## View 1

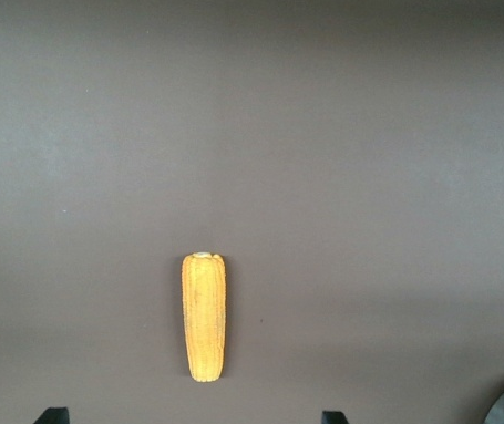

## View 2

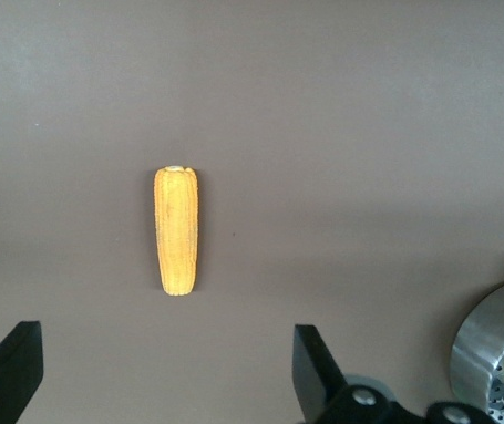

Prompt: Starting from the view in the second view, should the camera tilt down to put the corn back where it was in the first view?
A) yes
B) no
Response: B) no

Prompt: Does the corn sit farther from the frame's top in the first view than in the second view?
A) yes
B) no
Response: A) yes

